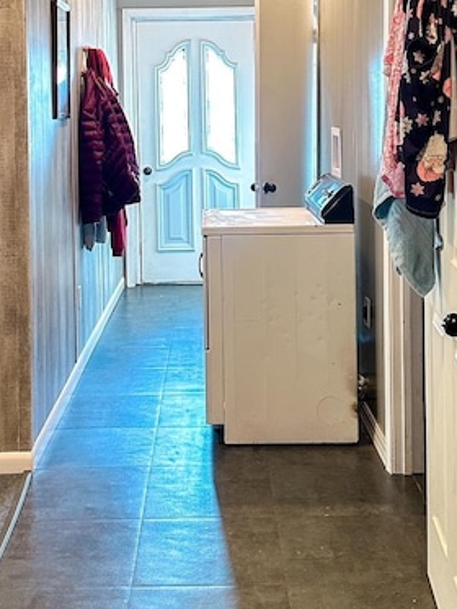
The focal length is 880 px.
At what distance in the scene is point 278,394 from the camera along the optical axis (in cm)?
339

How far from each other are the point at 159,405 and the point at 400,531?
1398 millimetres

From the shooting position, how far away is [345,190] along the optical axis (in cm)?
336

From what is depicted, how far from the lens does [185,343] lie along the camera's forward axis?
4.83 m

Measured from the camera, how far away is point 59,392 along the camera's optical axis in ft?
12.1

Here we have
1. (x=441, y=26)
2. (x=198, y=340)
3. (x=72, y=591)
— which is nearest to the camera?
(x=441, y=26)

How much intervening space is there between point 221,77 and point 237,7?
20.7 inches

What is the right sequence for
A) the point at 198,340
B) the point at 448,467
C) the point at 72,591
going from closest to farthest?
the point at 448,467 → the point at 72,591 → the point at 198,340

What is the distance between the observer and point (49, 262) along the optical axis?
346 centimetres

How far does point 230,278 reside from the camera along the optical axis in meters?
3.30

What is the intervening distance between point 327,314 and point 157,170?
332 centimetres

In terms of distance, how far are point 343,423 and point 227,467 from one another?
0.49 metres

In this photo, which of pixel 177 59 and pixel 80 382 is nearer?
pixel 80 382

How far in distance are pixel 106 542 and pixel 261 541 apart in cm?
45

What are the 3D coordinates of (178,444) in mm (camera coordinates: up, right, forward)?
(-512, -188, 3429)

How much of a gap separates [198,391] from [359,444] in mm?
914

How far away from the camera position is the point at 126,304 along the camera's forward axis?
5806 mm

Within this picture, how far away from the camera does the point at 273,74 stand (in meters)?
4.76

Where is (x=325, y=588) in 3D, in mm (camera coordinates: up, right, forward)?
(-724, 251, 2451)

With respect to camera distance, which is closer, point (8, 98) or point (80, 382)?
point (8, 98)

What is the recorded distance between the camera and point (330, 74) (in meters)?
4.10

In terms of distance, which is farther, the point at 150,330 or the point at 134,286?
the point at 134,286

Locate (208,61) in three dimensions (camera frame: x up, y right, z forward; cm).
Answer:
(177, -15, 623)
